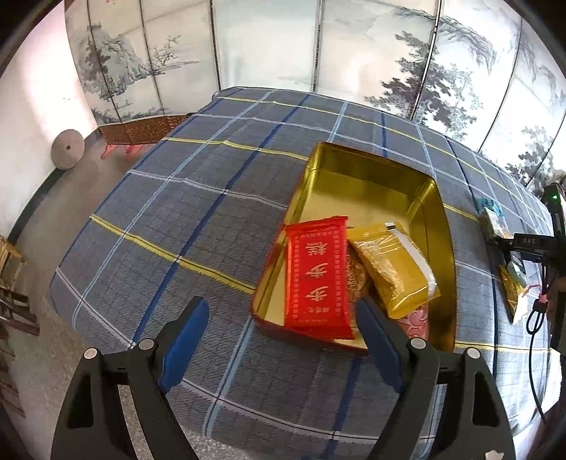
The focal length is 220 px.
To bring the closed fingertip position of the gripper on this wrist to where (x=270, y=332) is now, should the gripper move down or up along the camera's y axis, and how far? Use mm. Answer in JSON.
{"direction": "down", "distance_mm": 46}

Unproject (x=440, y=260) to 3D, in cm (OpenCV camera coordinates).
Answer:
(17.4, 2.2, 19.2)

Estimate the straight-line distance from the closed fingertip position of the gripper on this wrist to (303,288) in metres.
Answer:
0.051

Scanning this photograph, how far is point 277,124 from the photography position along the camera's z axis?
1.271 feet

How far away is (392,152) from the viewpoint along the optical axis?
13.80 inches

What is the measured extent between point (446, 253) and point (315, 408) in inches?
7.81

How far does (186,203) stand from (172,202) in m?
0.022

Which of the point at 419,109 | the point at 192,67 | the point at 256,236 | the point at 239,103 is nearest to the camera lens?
the point at 256,236

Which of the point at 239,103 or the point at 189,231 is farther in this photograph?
the point at 239,103

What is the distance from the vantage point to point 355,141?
1.185ft

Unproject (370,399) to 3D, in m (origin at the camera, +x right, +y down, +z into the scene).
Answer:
(0.079, 0.141, 0.144)

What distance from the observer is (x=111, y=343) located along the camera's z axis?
0.523 ft

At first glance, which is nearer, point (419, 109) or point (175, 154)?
point (175, 154)

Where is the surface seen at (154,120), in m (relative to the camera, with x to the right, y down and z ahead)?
(-0.907, -0.859, 1.183)

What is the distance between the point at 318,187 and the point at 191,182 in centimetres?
18.1

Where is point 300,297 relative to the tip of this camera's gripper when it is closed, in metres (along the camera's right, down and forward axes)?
(0.015, 0.012, 0.045)

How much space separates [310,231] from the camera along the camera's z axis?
0.195 metres

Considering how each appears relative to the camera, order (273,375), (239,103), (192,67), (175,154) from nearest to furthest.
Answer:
(273,375), (175,154), (239,103), (192,67)

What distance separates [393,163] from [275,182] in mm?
164

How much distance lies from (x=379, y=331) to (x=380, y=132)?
452 mm

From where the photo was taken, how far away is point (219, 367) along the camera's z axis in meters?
0.162

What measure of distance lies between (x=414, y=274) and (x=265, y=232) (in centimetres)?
16.0

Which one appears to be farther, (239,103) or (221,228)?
(239,103)

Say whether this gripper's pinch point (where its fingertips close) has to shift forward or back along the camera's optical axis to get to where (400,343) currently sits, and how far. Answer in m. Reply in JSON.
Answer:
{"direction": "back", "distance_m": 0.062}

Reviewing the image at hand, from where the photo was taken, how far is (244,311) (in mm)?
192

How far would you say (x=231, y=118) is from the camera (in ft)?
1.340

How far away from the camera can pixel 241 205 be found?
0.263m
